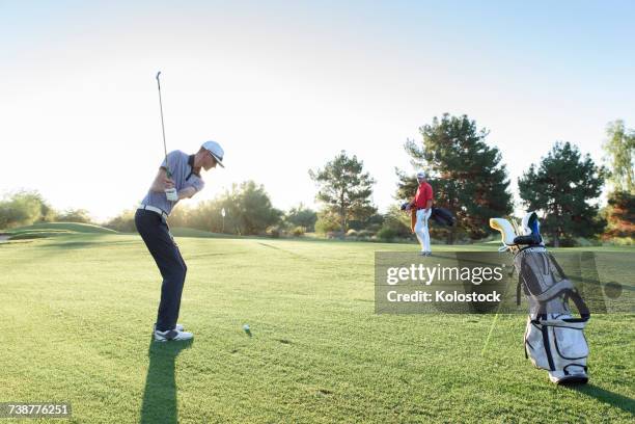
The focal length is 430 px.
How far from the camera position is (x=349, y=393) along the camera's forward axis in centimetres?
359

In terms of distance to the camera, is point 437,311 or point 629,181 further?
point 629,181

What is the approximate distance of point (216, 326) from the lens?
5574 mm

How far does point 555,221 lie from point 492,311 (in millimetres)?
40525

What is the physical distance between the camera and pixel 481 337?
505 cm

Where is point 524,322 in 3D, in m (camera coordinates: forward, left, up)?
(5.57, -2.66, -1.42)

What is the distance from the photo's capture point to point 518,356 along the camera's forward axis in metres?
4.40

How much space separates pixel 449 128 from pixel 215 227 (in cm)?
3640

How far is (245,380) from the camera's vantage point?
3830mm

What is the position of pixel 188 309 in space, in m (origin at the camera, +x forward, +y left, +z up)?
(6.77, 2.01, -1.51)

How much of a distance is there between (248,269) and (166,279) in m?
6.67

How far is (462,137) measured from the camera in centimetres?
5034

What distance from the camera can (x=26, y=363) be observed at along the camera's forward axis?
4.25 metres

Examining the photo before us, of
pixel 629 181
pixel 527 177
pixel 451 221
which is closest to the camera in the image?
pixel 451 221

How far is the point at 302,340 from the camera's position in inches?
194

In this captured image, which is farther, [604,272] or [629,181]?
[629,181]

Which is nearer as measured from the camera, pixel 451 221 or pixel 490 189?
pixel 451 221

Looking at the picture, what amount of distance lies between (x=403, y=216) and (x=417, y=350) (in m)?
48.1

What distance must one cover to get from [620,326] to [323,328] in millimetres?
3697

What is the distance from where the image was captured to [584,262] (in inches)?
385

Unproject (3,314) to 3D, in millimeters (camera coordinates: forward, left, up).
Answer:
(6535, 4723, -1538)

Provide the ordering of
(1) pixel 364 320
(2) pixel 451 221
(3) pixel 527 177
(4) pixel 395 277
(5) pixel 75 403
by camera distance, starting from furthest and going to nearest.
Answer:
(3) pixel 527 177 > (4) pixel 395 277 > (2) pixel 451 221 > (1) pixel 364 320 > (5) pixel 75 403

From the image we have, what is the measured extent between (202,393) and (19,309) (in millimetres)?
5044
